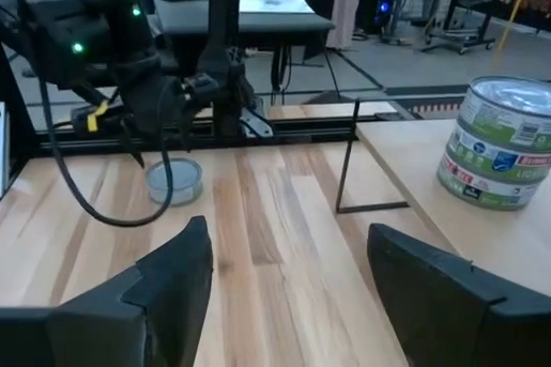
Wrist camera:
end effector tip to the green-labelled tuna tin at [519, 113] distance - 250 millimetres
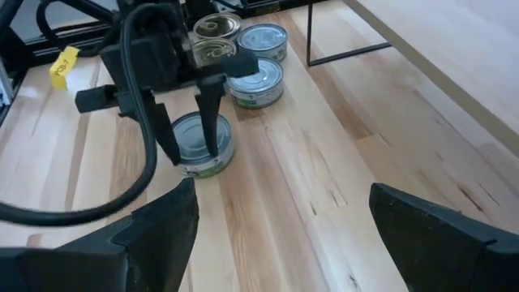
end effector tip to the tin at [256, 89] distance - 281 millimetres
